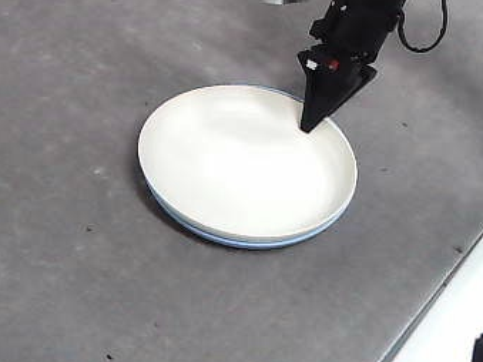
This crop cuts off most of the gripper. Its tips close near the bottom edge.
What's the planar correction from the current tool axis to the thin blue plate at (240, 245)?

Right by 0.2 cm / down by 16.1 cm

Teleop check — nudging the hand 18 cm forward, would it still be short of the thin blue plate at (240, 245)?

Yep

